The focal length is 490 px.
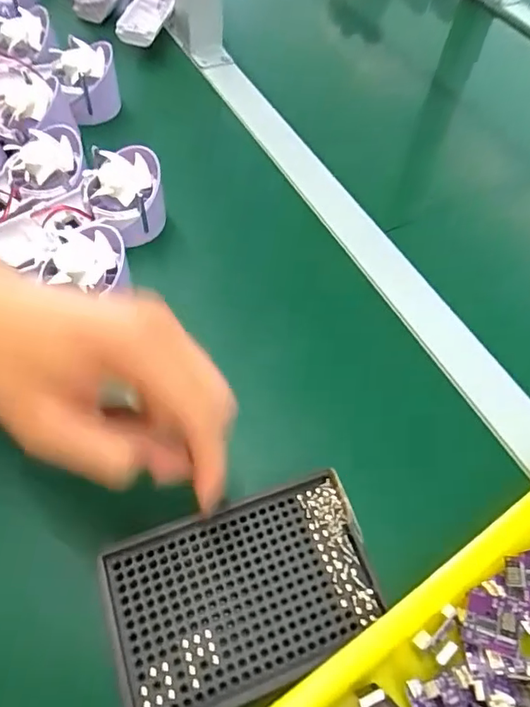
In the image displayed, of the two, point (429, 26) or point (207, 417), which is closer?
point (207, 417)

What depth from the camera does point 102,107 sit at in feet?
1.53

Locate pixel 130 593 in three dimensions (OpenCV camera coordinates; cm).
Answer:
(-7.0, 12.4, 25.5)

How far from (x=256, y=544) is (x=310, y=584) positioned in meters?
0.04

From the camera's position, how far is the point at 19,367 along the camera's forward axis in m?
0.20

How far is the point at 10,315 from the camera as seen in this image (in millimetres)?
207

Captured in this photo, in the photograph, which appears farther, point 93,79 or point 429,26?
point 429,26

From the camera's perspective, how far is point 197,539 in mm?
272

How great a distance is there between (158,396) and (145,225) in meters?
0.22

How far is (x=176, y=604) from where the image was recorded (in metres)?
0.25

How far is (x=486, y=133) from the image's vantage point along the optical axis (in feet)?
2.67

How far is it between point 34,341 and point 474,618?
0.25 meters

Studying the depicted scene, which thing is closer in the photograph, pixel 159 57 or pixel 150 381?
pixel 150 381

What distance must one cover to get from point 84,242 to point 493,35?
0.67m

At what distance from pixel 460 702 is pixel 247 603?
113mm

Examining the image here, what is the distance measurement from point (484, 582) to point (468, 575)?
1.4 cm

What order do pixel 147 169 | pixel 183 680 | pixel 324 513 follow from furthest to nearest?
1. pixel 147 169
2. pixel 324 513
3. pixel 183 680

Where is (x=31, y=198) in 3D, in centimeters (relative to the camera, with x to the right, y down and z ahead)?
(-17.7, -11.8, 37.5)

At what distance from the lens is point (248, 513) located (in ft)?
0.92

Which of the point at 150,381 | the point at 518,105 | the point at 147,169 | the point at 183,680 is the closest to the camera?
the point at 150,381

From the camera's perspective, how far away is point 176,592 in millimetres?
256

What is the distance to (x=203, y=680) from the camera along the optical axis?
0.785 ft

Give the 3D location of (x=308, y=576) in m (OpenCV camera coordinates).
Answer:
(0.023, 0.120, 0.266)
